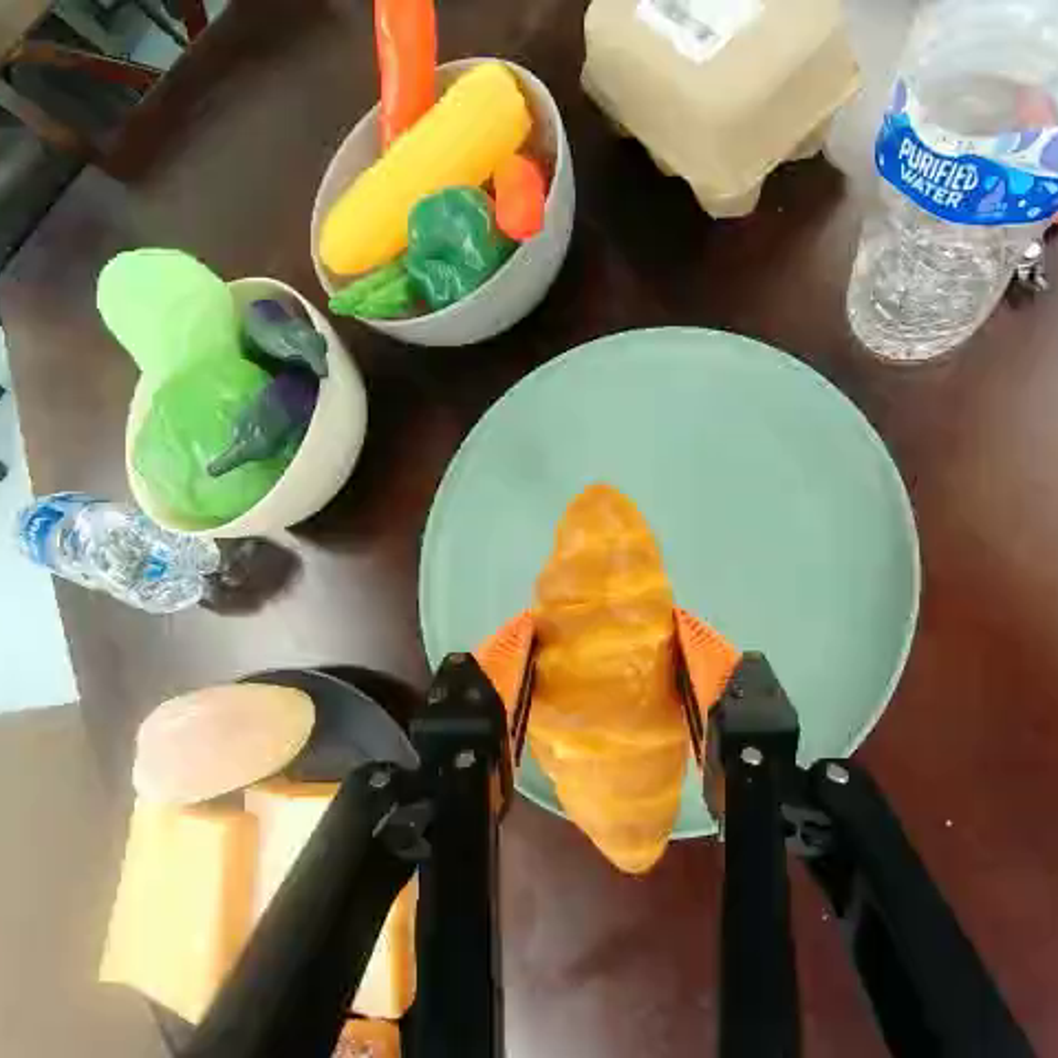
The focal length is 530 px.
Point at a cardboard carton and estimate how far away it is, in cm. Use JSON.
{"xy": [728, 100], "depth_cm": 24.3}
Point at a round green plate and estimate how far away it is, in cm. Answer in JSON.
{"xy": [761, 472], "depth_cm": 26.4}
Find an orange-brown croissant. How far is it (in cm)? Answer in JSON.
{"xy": [607, 730], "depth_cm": 16.9}
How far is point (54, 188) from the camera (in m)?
1.472
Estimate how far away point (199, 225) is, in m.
0.476
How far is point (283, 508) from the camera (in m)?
0.310
